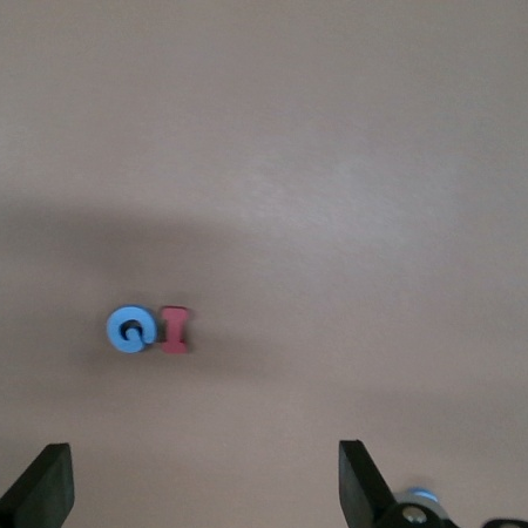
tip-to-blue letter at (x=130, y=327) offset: 2.3 inches to the left, 0.5 inches up, 5.7 inches forward
